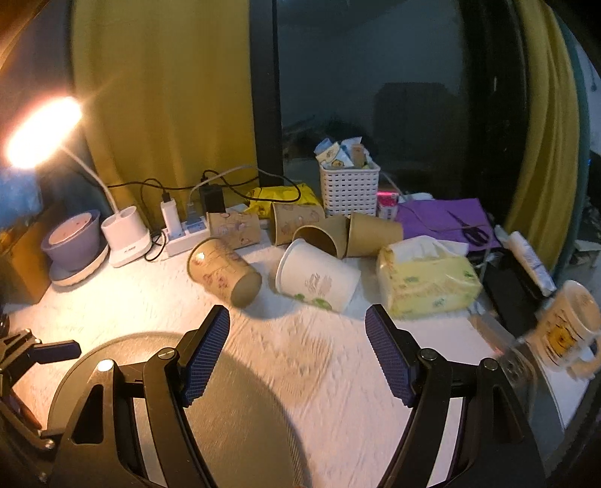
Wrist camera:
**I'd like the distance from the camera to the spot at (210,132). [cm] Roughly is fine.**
35 centimetres

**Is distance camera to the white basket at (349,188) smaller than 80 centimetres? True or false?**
true

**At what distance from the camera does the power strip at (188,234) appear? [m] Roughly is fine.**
0.39 metres

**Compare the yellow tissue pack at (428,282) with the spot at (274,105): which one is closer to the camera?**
the yellow tissue pack at (428,282)

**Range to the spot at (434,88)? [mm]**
559 millimetres

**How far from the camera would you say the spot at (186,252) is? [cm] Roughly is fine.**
39 centimetres

